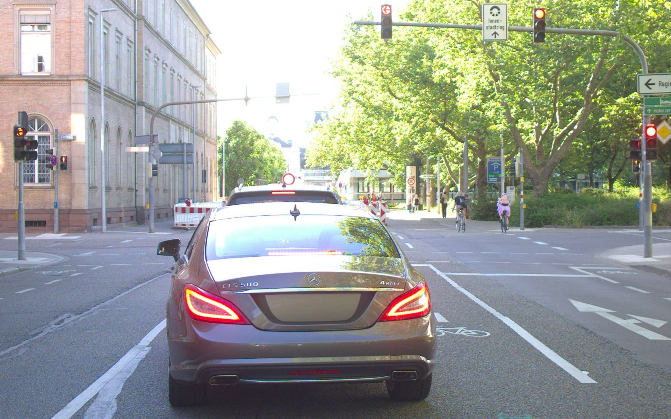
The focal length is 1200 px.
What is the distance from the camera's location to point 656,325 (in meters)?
14.3

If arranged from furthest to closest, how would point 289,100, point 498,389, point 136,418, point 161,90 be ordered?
point 161,90
point 289,100
point 498,389
point 136,418

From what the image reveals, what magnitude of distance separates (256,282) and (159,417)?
111 centimetres

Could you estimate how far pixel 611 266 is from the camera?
26154 mm

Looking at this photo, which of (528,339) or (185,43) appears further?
(185,43)

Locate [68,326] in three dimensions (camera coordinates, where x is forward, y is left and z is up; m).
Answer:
(14.11, 3.12, -1.43)

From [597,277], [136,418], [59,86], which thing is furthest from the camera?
[59,86]

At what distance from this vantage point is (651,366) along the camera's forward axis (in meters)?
10.7

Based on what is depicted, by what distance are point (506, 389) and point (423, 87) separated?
196 ft

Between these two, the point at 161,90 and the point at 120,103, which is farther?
the point at 161,90

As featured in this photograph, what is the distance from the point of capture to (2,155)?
1822 inches

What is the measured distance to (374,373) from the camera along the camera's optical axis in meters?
7.52

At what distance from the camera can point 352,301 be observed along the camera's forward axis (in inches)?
300

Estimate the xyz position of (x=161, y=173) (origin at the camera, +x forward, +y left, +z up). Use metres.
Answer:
(61.39, 8.78, 1.61)

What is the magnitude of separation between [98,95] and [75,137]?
1.84 m

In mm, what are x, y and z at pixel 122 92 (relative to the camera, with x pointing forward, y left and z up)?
(51575, 9093, 4831)

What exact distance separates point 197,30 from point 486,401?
70632 mm

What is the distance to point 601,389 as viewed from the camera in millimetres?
9459

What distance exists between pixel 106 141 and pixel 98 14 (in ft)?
17.4

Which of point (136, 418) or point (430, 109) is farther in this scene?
point (430, 109)

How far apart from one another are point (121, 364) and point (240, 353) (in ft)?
12.6

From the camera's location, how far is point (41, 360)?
1136 cm

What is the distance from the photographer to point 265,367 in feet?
24.4
